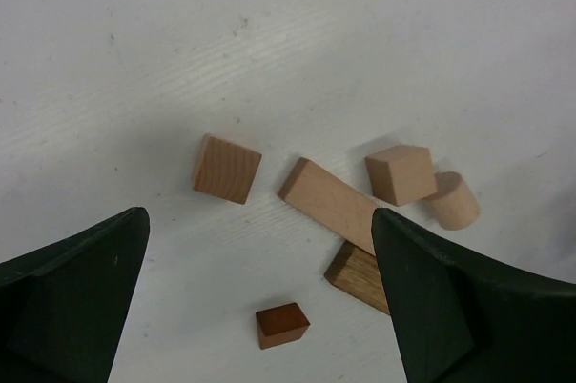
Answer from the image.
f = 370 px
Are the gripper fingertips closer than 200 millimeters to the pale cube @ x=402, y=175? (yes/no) yes
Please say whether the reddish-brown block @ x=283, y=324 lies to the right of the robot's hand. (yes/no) yes
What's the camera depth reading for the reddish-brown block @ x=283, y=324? 234 millimeters
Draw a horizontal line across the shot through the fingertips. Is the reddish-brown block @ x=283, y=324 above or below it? below
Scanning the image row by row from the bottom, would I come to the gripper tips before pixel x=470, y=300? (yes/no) no
